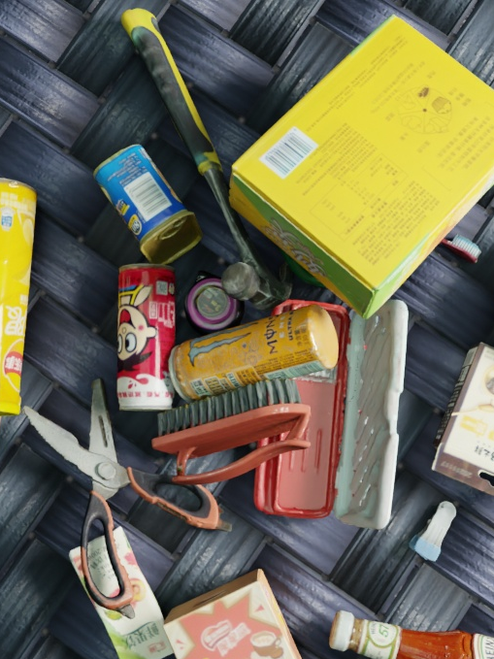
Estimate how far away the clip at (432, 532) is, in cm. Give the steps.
Edge pixels: (455, 507), (418, 555)
True span ≈ 5.6 cm
Span in pixels = √((455 − 418)² + (555 − 507)²) = 61 px
Focal length ≈ 890 px
Distance = focal length × true span ÷ span in pixels = 890 × 5.6 ÷ 61 = 81.7 cm
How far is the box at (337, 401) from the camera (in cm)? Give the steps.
Edge pixels: (338, 305), (316, 518)
True span ≈ 19.4 cm
Span in pixels = √((338 − 316)² + (518 − 305)²) = 214 px
Distance = focal length × true span ÷ span in pixels = 890 × 19.4 ÷ 214 = 80.7 cm
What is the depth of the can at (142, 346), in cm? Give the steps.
Edge pixels: (147, 263), (145, 411)
True span ≈ 13.7 cm
Span in pixels = √((147 − 145)² + (411 − 263)²) = 148 px
Distance = focal length × true span ÷ span in pixels = 890 × 13.7 ÷ 148 = 82.4 cm
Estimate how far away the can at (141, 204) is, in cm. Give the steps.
Edge pixels: (114, 153), (182, 255)
True span ≈ 11.2 cm
Span in pixels = √((182 − 114)² + (255 − 153)²) = 123 px
Distance = focal length × true span ÷ span in pixels = 890 × 11.2 ÷ 123 = 81.0 cm
